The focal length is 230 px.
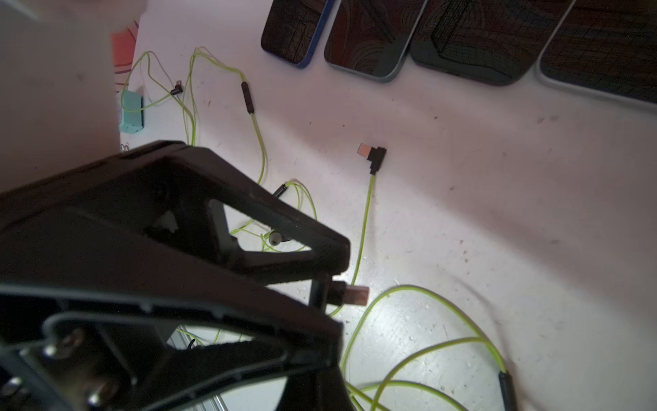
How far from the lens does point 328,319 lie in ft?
0.228

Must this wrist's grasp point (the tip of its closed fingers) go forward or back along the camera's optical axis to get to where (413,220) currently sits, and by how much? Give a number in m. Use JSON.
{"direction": "forward", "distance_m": 0.075}

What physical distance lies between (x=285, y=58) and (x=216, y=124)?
134 millimetres

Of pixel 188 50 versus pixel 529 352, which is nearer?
pixel 529 352

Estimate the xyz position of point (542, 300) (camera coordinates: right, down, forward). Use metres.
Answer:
(0.129, 0.051, 0.131)

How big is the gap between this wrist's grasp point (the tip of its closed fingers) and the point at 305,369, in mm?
28

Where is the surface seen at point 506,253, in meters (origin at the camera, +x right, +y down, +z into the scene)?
(0.116, 0.027, 0.140)

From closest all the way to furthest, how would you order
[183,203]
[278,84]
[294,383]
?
[294,383]
[183,203]
[278,84]

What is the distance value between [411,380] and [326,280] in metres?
0.137

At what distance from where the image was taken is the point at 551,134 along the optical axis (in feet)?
0.423

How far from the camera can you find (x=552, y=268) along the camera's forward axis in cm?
12.9

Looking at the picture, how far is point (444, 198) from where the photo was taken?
0.159 meters

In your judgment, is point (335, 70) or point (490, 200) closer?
point (490, 200)

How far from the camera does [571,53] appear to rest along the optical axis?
122 mm

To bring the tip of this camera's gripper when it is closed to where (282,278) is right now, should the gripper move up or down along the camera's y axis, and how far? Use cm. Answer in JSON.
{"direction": "up", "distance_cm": 1.8}

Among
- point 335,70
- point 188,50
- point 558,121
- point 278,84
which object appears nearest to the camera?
point 558,121

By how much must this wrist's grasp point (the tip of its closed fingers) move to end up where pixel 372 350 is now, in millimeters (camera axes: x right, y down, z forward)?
(45, 60, 92)

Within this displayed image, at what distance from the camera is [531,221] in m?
0.134

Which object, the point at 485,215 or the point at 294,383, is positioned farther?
the point at 485,215

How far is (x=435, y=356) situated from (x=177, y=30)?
51.6cm

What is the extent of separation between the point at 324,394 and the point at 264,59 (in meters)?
0.285

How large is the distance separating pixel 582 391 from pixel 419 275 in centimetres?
9.3

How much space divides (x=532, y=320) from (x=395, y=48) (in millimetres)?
188

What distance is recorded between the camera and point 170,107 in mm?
381

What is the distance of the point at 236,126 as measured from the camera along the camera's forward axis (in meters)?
0.285

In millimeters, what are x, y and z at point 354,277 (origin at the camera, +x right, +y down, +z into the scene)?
(32, 57, 196)

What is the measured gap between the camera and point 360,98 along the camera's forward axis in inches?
7.62
